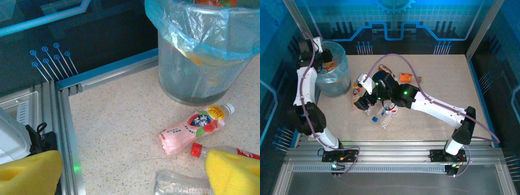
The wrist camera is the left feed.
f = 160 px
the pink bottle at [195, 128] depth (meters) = 0.361
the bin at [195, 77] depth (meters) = 0.365
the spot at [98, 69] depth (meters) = 0.615
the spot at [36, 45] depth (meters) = 0.473
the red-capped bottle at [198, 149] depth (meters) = 0.350
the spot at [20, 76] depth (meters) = 0.532
